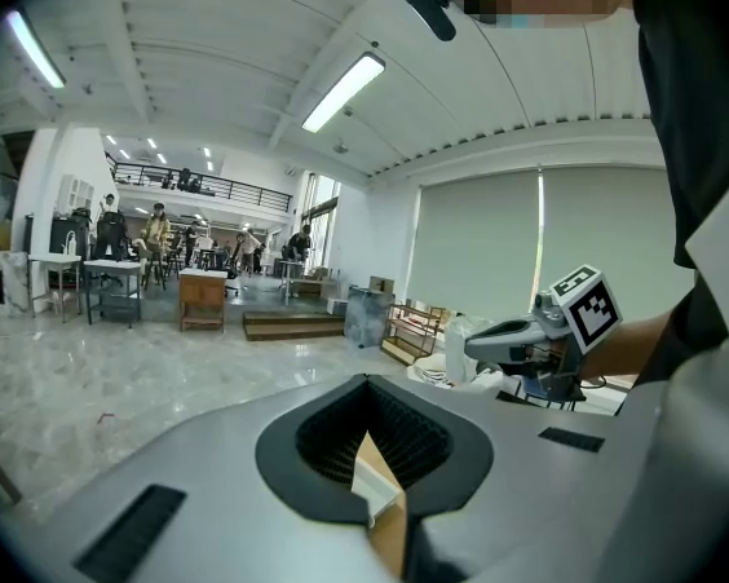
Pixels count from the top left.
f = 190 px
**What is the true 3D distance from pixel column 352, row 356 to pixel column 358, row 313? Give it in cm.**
They're about 64.4 cm apart.

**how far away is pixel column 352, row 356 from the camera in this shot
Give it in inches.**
Roughly 97.2 in from the viewpoint.

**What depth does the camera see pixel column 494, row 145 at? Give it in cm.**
I'd say 169.8 cm.

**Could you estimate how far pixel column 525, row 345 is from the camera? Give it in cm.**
19.1 cm or so.

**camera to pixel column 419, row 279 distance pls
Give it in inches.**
Pixel column 419, row 279 sits about 117.0 in away.

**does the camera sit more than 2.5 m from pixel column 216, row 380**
no

